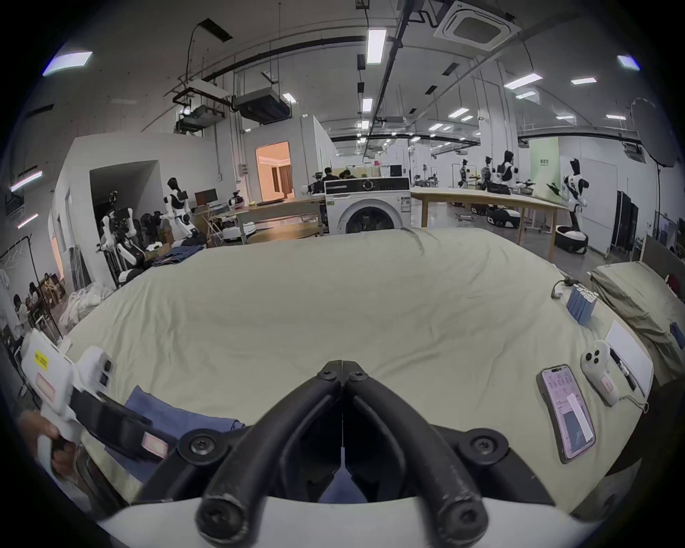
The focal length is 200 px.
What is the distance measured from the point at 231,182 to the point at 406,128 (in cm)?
668.9

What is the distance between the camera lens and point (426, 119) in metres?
6.043

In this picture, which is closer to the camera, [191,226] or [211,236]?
[191,226]

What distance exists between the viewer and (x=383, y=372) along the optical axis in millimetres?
266

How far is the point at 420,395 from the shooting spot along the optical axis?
224 mm

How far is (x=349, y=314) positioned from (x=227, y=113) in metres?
6.933

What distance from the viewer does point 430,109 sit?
18.715 ft

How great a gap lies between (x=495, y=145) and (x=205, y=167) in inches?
334.22

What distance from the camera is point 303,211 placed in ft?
4.948

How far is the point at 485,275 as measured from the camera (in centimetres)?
47.4

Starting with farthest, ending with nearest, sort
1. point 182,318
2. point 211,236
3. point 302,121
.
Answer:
point 302,121, point 211,236, point 182,318

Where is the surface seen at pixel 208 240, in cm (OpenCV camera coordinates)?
(-291.9, -73.6, 375.0)

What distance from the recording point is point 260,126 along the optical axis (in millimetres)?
4927

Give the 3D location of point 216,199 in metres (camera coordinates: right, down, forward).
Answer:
(-3.508, -2.080, 4.713)

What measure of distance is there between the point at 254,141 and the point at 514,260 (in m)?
7.044

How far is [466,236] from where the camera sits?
806 mm

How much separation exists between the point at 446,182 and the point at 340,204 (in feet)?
21.976

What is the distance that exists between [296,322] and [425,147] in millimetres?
8201

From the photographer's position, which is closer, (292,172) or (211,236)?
(211,236)

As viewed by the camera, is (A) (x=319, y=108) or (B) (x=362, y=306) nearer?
(B) (x=362, y=306)

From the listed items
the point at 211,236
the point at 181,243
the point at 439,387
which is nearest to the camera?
the point at 439,387

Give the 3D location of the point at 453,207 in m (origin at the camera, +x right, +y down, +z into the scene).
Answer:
(3.225, -1.942, 5.141)

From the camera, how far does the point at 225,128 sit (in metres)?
4.302
